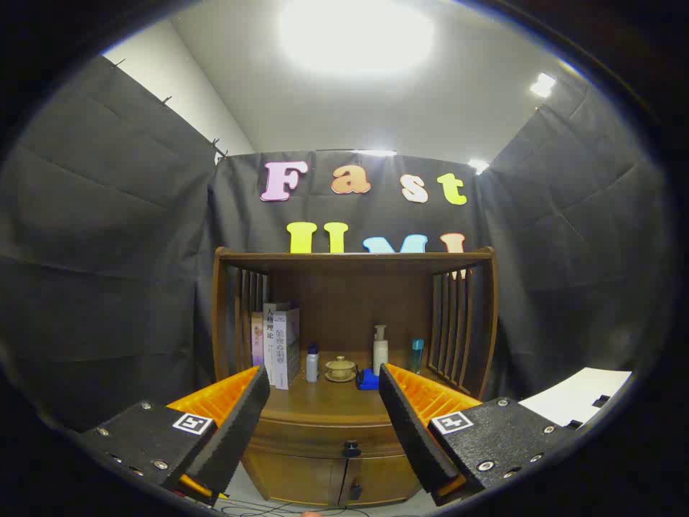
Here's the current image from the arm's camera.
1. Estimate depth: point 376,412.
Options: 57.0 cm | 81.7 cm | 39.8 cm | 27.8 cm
39.8 cm
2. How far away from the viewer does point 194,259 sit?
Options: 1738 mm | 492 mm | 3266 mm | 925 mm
925 mm
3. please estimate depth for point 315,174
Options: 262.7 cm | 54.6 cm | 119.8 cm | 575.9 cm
119.8 cm
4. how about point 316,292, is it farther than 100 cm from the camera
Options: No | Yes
No
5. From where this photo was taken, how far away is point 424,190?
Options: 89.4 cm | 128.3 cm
128.3 cm
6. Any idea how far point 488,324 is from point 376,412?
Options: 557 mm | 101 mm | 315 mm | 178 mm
315 mm
